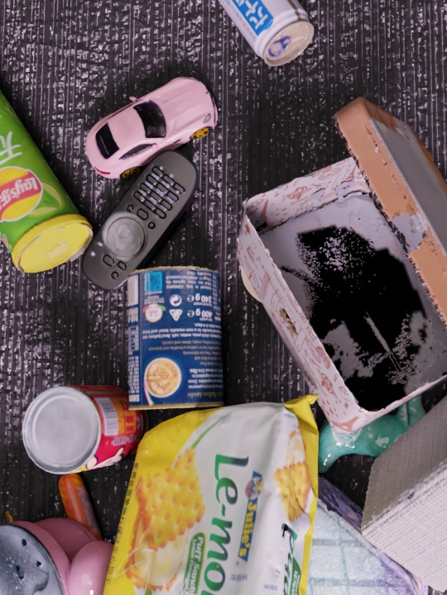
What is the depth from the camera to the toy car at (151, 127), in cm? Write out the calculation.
Edge pixels: (86, 156), (211, 95)
Physical size across the line of sight ≈ 12.0 cm
Apparent size = sqrt((211 - 86)^2 + (156 - 95)^2) = 139 px
Focal length ≈ 760 px
Depth = focal length * physical size / apparent size = 760 * 12.0 / 139 = 65.6 cm
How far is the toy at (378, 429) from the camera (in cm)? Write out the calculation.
Edge pixels: (318, 446), (424, 414)
Physical size across the line of sight ≈ 8.6 cm
Apparent size = sqrt((424 - 318)^2 + (446 - 414)^2) = 111 px
Depth = focal length * physical size / apparent size = 760 * 8.6 / 111 = 58.9 cm
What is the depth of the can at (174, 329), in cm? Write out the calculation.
Edge pixels: (173, 266), (173, 408)
Physical size across the line of sight ≈ 11.4 cm
Apparent size = 408 - 266 = 142 px
Depth = focal length * physical size / apparent size = 760 * 11.4 / 142 = 61.0 cm
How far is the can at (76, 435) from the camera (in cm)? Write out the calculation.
Edge pixels: (22, 428), (144, 428)
Physical size across the line of sight ≈ 9.8 cm
Apparent size = 144 - 22 = 122 px
Depth = focal length * physical size / apparent size = 760 * 9.8 / 122 = 61.0 cm
